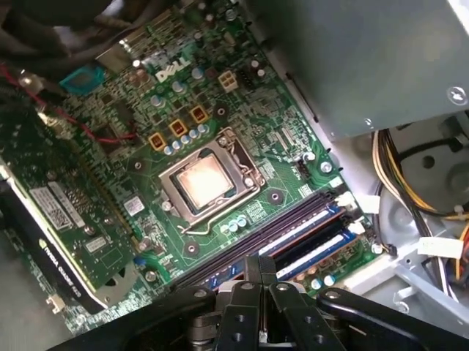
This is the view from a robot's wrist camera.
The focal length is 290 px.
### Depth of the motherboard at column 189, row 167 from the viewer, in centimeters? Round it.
21 cm

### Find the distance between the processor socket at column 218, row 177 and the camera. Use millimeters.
212 mm

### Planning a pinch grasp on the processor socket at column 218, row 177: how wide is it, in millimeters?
67 mm

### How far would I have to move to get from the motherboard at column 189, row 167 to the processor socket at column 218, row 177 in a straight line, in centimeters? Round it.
2 cm

